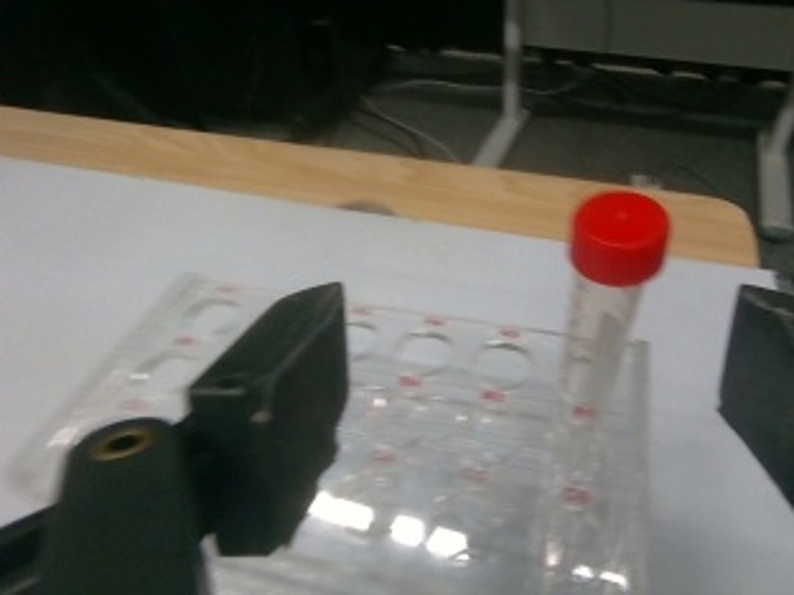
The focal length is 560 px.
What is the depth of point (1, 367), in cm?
25.5
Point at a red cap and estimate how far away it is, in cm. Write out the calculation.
Location: (622, 219)
Endpoints: (574, 230), (664, 248)
Span in the image = √((664 - 574)² + (248 - 230)²) = 92 px
True span ≈ 1.9 cm
Distance = focal length × true span / span in the image = 560 × 1.9 / 92 = 11.6 cm
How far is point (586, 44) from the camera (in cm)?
152.4
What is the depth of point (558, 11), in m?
1.478
